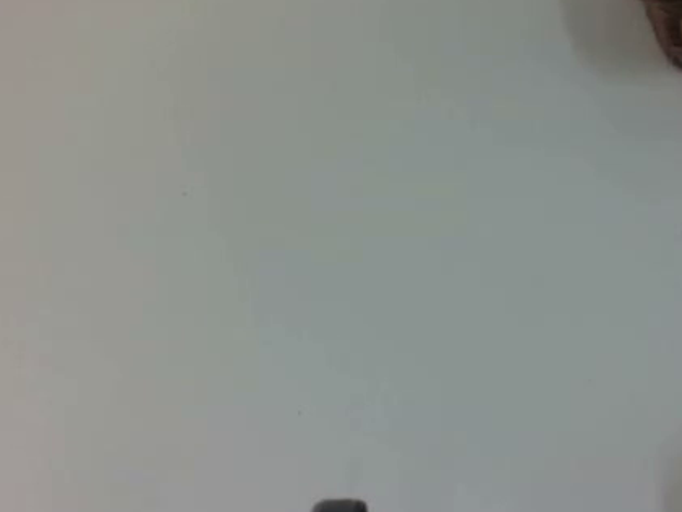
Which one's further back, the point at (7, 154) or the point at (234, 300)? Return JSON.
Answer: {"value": "point at (7, 154)"}
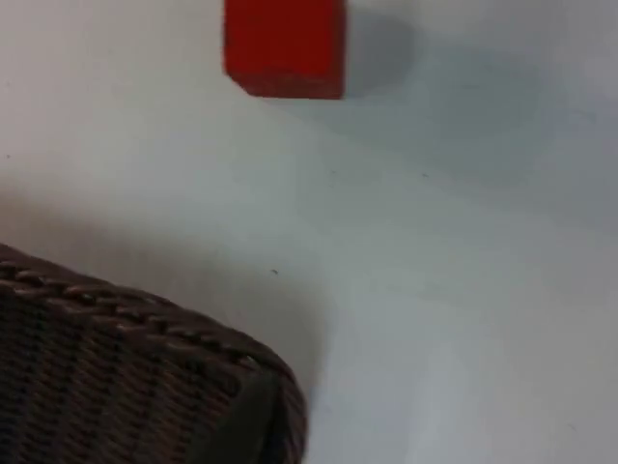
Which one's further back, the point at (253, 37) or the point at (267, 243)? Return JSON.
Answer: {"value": "point at (267, 243)"}
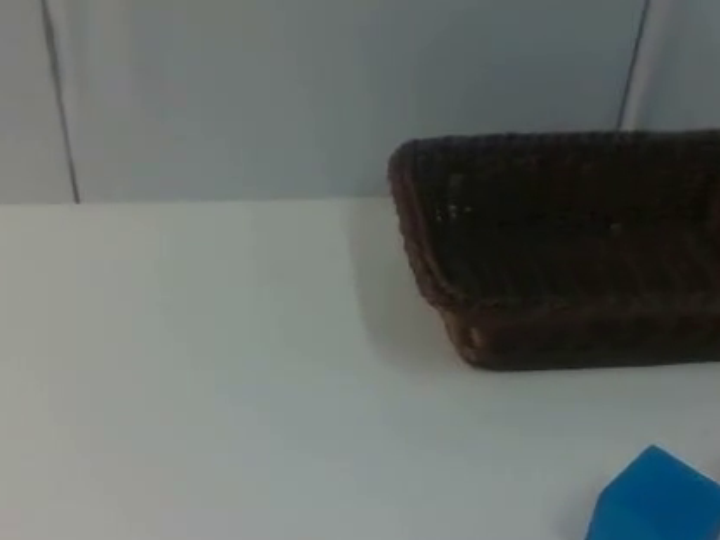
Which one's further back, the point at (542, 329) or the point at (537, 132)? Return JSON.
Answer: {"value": "point at (537, 132)"}
